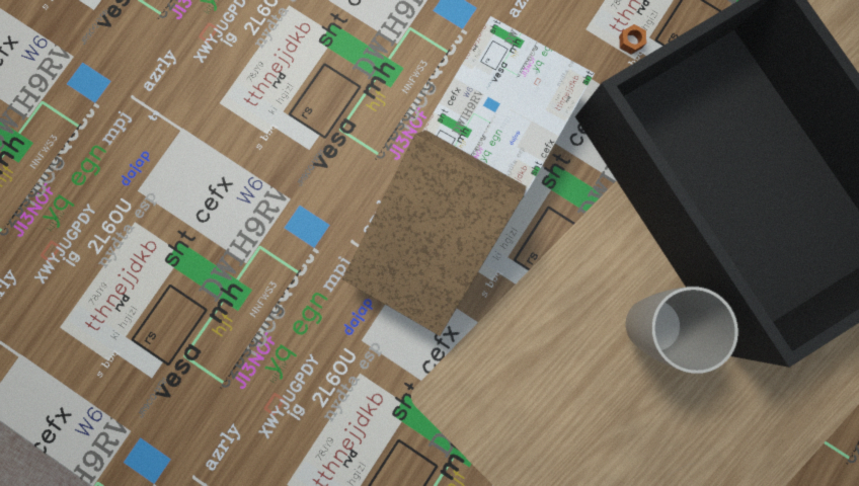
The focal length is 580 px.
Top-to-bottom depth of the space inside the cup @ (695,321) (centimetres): 7.2
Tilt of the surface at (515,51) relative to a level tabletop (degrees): 0
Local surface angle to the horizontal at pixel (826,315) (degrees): 90
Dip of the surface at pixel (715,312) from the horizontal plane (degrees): 87
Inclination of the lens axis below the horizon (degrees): 84
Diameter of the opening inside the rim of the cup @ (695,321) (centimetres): 5.4
